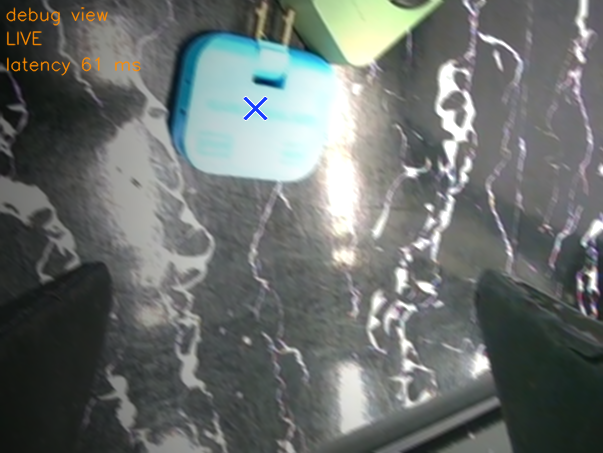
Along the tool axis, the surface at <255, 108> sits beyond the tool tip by 11.7 centimetres.
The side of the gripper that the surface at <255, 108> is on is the left.
